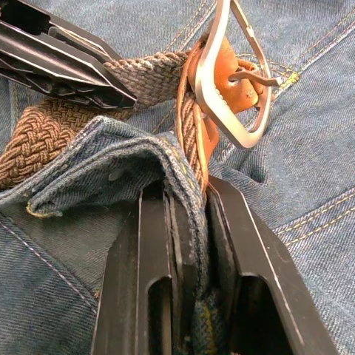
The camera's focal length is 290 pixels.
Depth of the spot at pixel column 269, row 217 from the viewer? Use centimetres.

Approx. 12.9 centimetres

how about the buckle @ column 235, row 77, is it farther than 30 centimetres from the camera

No

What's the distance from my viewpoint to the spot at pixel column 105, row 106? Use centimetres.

Approx. 14.5 centimetres

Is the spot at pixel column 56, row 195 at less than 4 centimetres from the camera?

No

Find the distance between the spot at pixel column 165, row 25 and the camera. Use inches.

Approx. 8.5 inches

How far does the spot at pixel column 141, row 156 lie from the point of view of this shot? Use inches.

Approx. 3.2 inches

